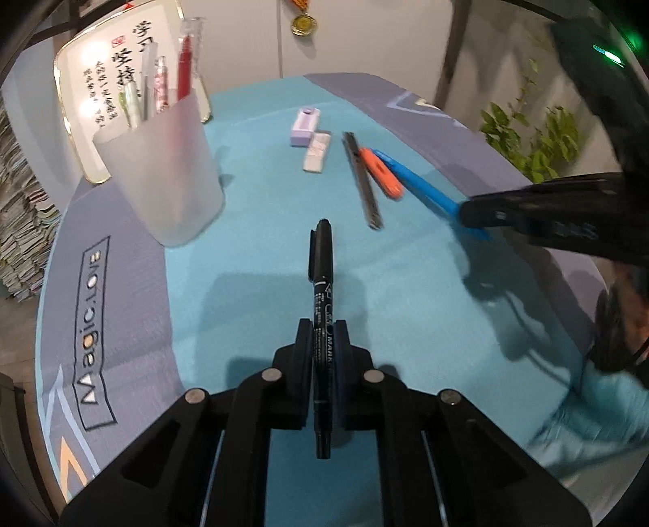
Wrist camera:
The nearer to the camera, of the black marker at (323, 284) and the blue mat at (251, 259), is the black marker.
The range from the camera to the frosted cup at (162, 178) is 11.5 cm.
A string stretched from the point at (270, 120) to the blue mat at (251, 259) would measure 20.5 cm.
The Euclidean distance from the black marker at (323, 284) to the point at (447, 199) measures 12.0 cm.
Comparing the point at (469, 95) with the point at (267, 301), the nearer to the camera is the point at (267, 301).
